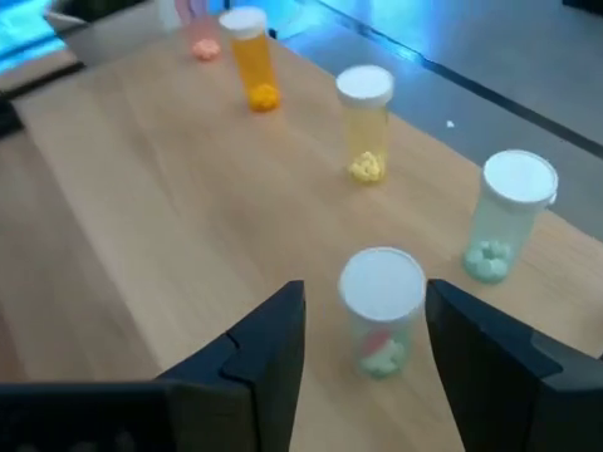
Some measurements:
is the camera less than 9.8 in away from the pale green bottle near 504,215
Yes.
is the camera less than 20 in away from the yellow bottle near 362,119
Yes.
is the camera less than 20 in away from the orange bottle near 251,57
Yes.
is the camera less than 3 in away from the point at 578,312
No.
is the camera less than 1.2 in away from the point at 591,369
No.
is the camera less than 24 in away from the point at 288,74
Yes.
